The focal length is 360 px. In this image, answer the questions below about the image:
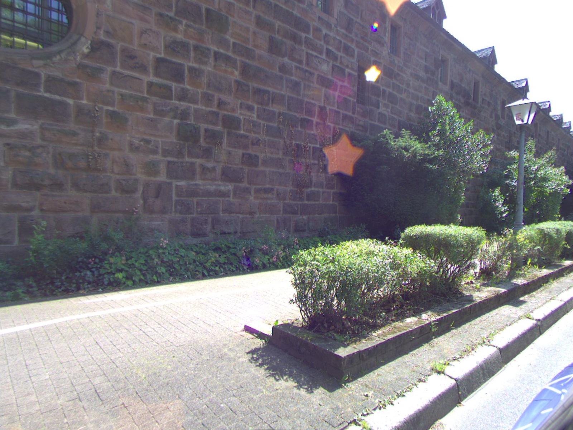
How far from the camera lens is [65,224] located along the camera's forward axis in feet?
19.9

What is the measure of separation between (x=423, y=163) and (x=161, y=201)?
800 cm

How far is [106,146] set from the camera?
6.49m

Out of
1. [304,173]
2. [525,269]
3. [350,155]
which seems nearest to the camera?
[525,269]

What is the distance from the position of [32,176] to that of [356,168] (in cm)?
828

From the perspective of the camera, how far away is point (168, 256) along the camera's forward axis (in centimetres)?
617

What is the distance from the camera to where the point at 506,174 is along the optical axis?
18.6 m

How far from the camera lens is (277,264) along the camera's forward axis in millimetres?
7547

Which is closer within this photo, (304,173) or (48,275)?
(48,275)

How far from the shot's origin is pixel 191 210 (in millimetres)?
7761

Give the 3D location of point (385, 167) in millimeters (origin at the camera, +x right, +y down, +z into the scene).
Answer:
(2901, -1328, 10568)

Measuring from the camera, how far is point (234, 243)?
25.0 feet

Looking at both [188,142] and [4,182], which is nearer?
[4,182]

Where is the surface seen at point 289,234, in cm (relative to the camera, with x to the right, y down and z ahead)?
(8, 52, 995)

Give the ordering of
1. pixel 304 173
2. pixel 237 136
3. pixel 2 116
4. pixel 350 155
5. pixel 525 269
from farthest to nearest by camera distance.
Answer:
pixel 350 155
pixel 304 173
pixel 237 136
pixel 525 269
pixel 2 116

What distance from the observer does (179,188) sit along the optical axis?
24.7ft

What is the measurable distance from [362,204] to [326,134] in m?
2.77

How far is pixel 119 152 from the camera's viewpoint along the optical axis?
21.9ft

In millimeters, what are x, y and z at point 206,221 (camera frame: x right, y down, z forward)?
(-1836, 153, 8039)

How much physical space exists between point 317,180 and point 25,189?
286 inches

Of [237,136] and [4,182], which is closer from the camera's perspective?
[4,182]

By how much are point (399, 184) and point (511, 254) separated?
4317mm

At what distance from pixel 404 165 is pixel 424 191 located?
124cm
